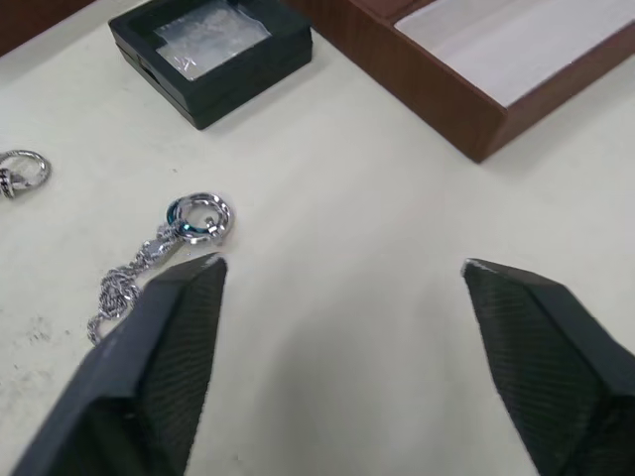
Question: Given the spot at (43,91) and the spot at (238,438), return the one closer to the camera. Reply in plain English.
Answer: Going with the spot at (238,438).

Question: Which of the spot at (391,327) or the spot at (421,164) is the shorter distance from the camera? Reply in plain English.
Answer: The spot at (391,327) is nearer the lens.

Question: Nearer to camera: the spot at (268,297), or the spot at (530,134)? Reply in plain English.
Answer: The spot at (268,297), by the look of it.

